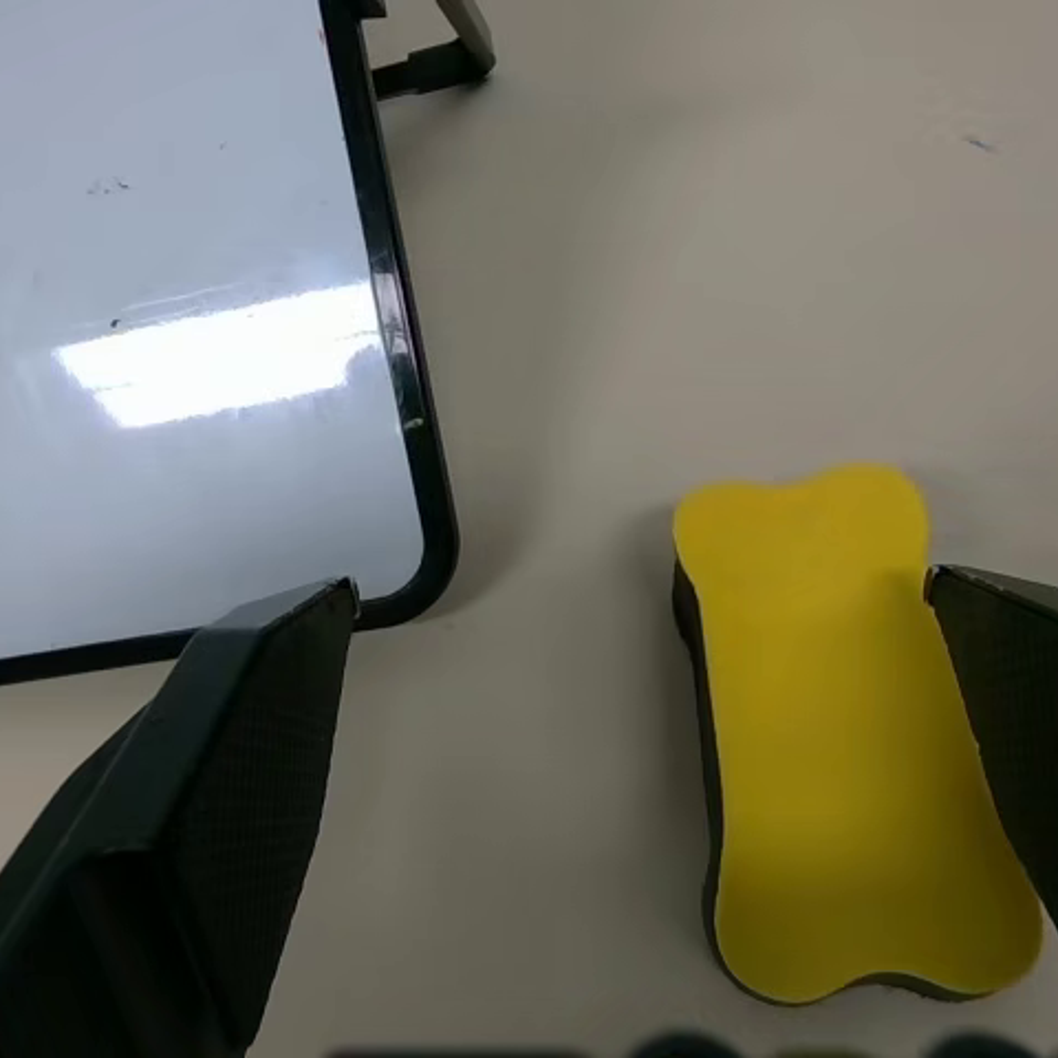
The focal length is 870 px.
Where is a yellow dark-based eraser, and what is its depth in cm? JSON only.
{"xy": [862, 865], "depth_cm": 9.5}
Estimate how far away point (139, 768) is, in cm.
6.3
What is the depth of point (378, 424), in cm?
11.9
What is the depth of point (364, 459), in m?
0.120
